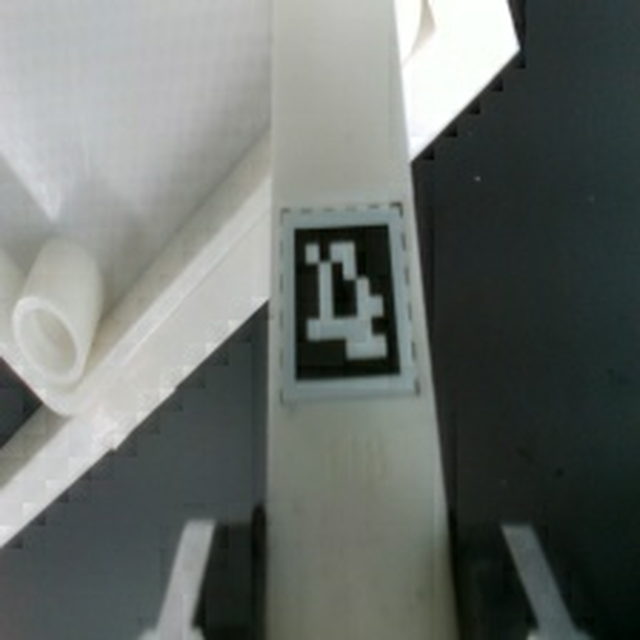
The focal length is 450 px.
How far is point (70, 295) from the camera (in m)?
0.216
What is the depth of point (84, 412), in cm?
23.9
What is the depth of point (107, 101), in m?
0.195
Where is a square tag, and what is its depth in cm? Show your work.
Pixel: (347, 332)
Opposite edges: (285, 307), (410, 300)
Apparent size = √((410 - 285)² + (307 - 300)²) = 125 px
True size ≈ 2.4 cm
Depth = focal length × true size / apparent size = 450 × 2.4 / 125 = 8.6 cm
